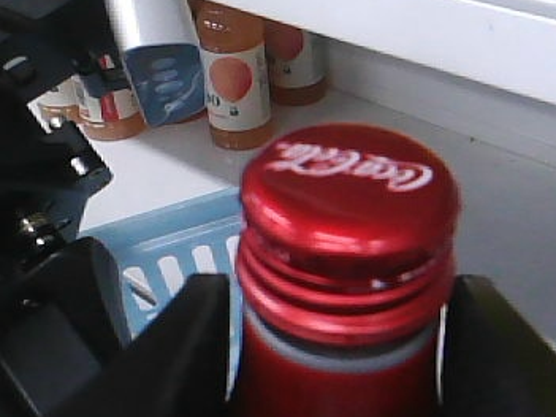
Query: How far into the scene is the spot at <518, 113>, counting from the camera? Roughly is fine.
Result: Roughly 717 millimetres
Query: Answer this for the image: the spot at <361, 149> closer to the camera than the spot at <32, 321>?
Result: Yes
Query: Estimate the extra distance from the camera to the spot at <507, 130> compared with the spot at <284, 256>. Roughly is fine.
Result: Roughly 645 millimetres
